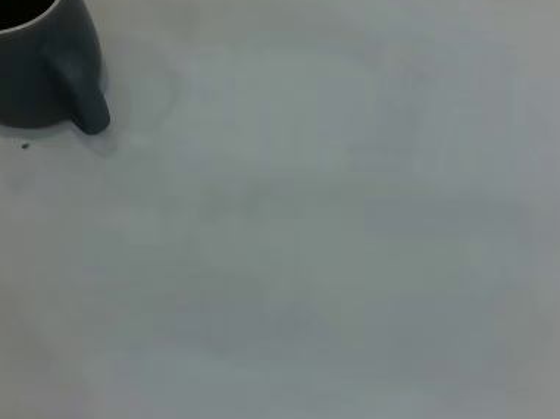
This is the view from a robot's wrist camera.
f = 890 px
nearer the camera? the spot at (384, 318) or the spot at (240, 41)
spot at (384, 318)
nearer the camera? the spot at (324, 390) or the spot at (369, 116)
spot at (324, 390)
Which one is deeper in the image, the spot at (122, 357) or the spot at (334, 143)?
spot at (334, 143)
